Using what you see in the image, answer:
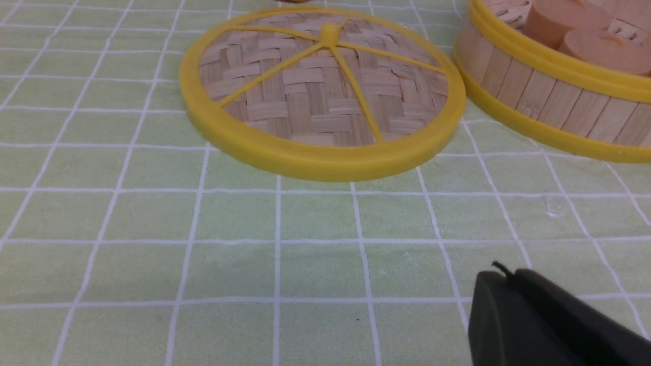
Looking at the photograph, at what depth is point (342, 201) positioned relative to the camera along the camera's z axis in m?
0.287

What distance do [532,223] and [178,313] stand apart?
216 mm

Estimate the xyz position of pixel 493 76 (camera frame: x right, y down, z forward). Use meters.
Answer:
(0.128, -0.087, 0.357)

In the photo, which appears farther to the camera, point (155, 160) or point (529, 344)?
point (155, 160)

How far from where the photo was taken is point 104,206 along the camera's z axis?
26.5 centimetres

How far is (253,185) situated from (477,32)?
21.8 cm

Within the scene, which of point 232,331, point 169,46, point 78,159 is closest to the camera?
point 232,331

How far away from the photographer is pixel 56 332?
210 mm

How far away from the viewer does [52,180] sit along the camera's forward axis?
0.274 meters

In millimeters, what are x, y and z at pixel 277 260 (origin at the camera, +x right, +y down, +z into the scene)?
(-28, 39, 250)

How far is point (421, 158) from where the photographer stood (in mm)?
315

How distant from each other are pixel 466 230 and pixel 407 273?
0.177ft

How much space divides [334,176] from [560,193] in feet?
0.511

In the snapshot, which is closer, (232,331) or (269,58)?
(232,331)

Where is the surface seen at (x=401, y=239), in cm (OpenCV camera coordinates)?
(4.3, 3.0, 27.0)

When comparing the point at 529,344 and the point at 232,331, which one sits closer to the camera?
the point at 529,344

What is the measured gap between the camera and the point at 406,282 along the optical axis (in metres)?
0.250

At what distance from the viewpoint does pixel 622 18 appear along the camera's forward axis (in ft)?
1.468

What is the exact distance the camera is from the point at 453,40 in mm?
451

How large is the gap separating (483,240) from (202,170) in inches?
7.07

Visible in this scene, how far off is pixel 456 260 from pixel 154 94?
0.245m

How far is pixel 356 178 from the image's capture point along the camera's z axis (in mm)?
298

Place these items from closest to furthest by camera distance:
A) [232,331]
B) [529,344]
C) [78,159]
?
[529,344], [232,331], [78,159]
